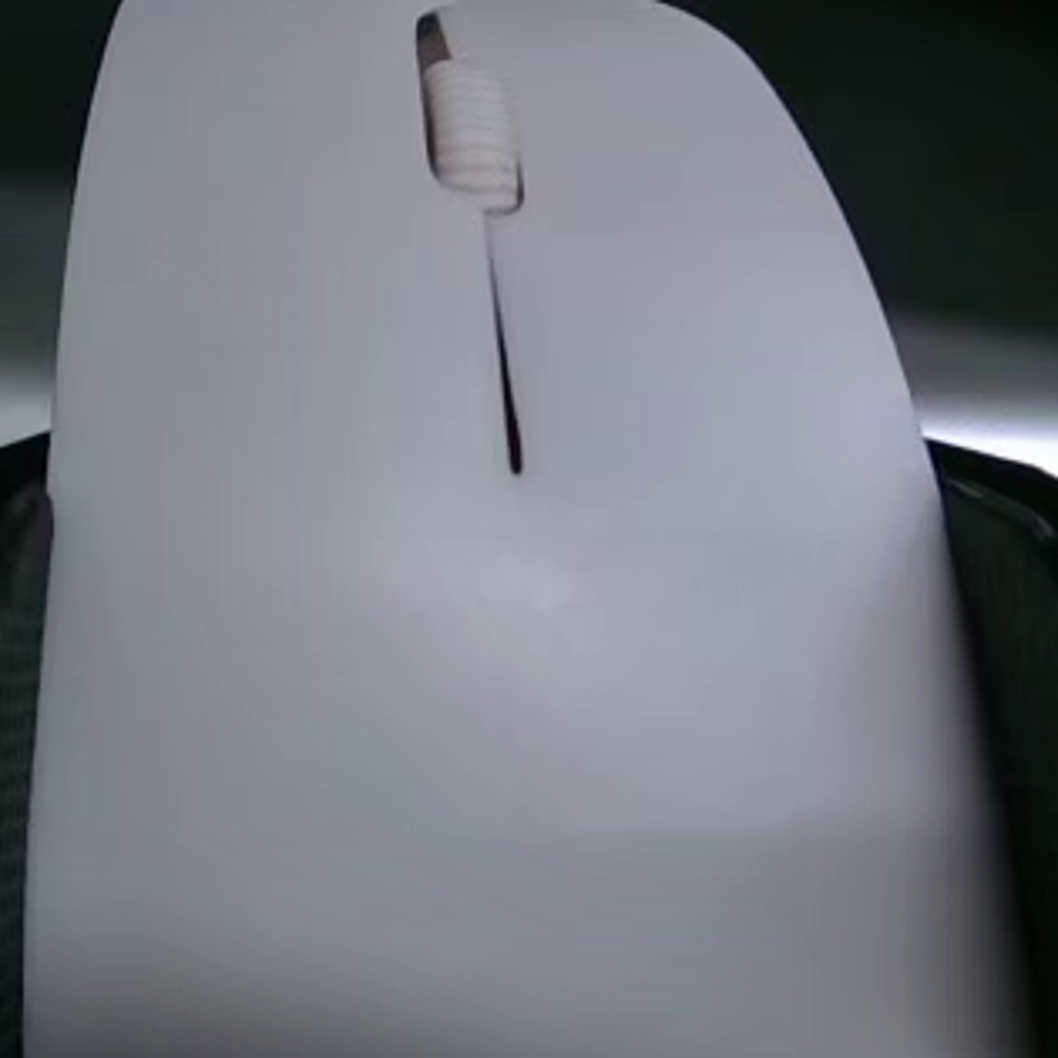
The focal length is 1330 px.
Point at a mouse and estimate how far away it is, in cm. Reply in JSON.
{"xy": [512, 777], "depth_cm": 7.2}
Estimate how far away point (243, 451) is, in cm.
8.2
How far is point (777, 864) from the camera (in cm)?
7.1
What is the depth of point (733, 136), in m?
0.100
